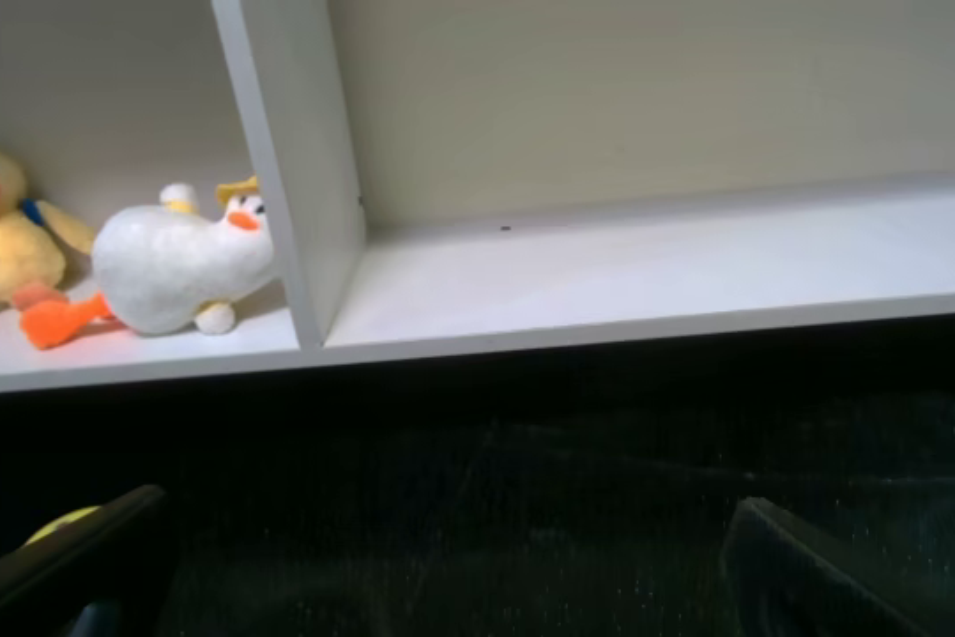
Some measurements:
(1) Which side of the image, right or left, is nearer to the plush duck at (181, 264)?
Solution: left
(2) Could the gripper sweep through the whole left half of the photo and hit the plush duck?
Solution: yes
